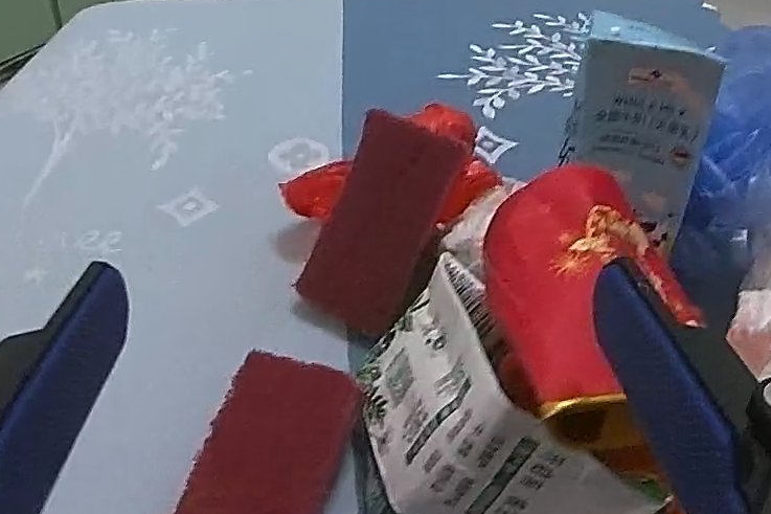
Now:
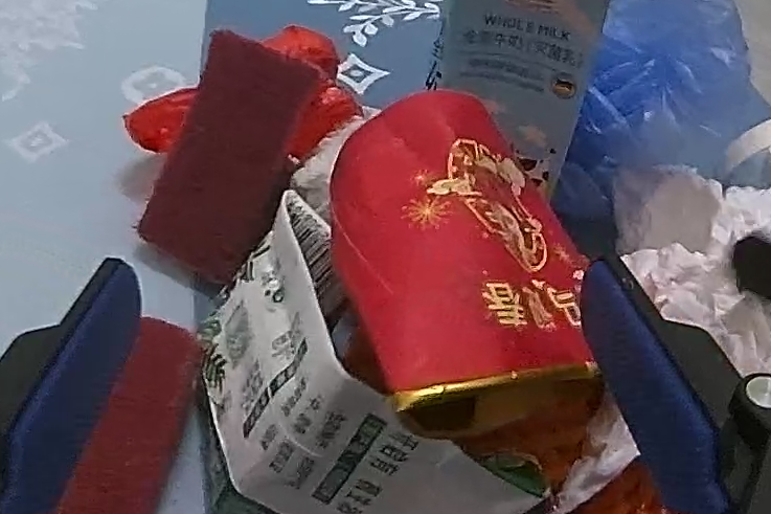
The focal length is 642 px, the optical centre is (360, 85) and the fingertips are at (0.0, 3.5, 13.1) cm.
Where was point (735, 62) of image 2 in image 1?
out of view
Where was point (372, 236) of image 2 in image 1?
[526, 289]
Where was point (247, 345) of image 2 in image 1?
[409, 386]
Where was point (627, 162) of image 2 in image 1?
[733, 223]
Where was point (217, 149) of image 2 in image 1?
[372, 216]
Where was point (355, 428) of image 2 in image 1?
[510, 450]
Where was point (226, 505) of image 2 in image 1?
out of view
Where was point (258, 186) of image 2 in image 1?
[409, 249]
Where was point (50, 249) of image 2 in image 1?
[210, 306]
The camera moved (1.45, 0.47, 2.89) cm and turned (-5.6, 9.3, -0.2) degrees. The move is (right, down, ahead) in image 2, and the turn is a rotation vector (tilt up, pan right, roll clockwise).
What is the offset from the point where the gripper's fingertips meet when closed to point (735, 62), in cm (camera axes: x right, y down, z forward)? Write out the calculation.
Match in image 1: out of view, so can't triangulate
Estimated depth ~ 19.0 cm
Right of the camera ~ 12.7 cm
Down from the camera ~ -0.8 cm
From the fingertips = (right, down, depth) - fingertips = (12.7, -0.8, 19.0) - (0.0, 3.5, 13.1) = (12.7, -4.3, 5.9) cm
Would the fingertips close on that exact spot? no
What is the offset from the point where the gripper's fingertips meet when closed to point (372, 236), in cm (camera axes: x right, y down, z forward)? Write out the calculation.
Match in image 1: (526, 289)
Lens distortion: too large to triangulate
Estimated depth ~ 13.1 cm
Right of the camera = (x - centre x) * depth / focal length = (372 - 360) * 13.1 / 642 = 0.2 cm
Down from the camera = (y - centre y) * depth / focal length = (236 - 85) * 13.1 / 642 = 3.1 cm
From the fingertips = (right, down, depth) - fingertips = (0.2, 3.1, 13.1) - (0.0, 3.5, 13.1) = (0.2, -0.4, 0.0) cm
Would the fingertips close on that exact spot? yes
